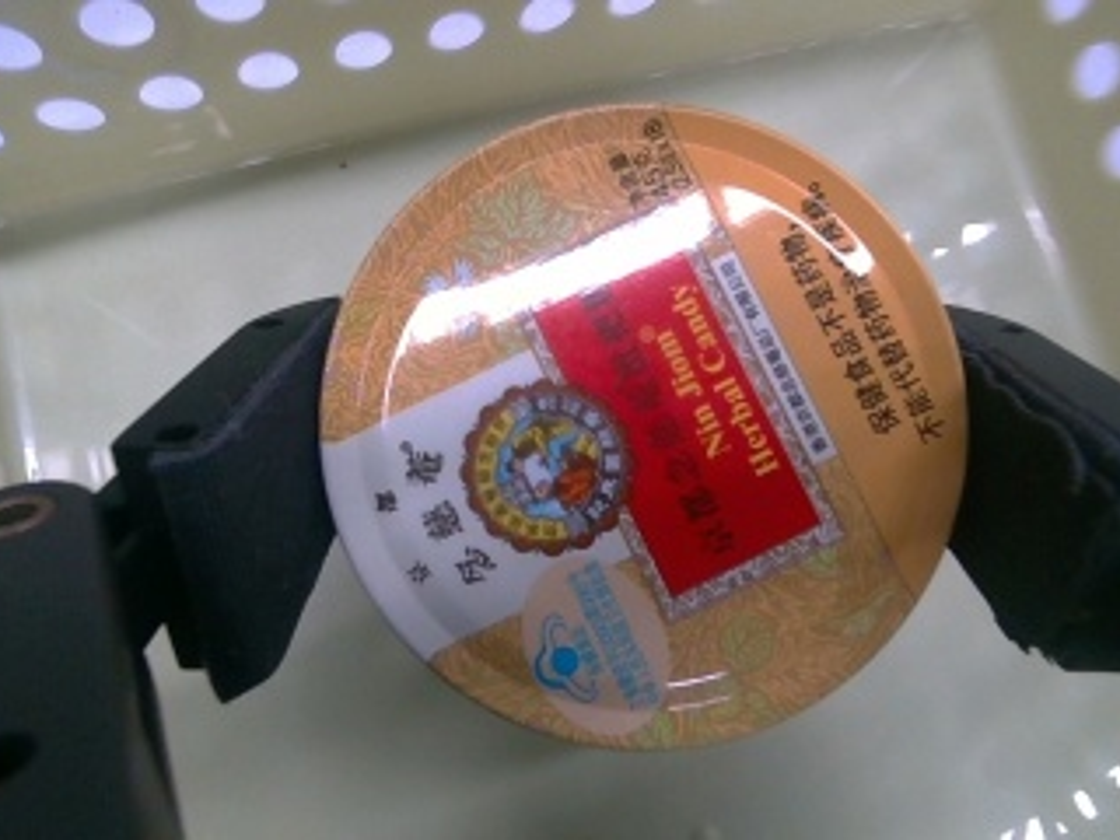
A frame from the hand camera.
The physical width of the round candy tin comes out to 7.1 cm.
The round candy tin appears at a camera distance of 8.2 cm.
